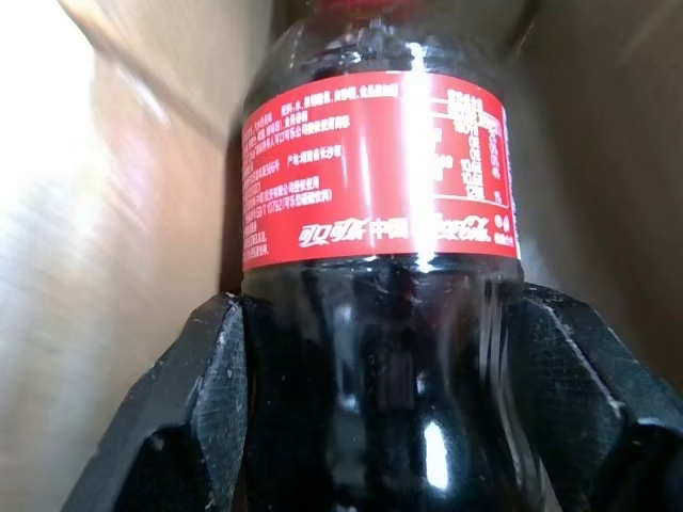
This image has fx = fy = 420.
How far away from the viewer does the cola bottle at (378, 245) sit? Give it in cm. Roughly is fine. Answer in JSON.
Answer:
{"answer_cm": 7}
How far away from the viewer does the point at (414, 445) sit? Give it in cm. Roughly is fine. Answer in JSON.
Answer:
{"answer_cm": 7}
How far away from the viewer does the point at (423, 313) sit? Give it in cm. Roughly is fine. Answer in JSON.
Answer:
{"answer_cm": 7}
How far away from the viewer does the point at (161, 410) sit? Give it in cm. Roughly is fine. Answer in JSON.
Answer:
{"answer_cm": 6}
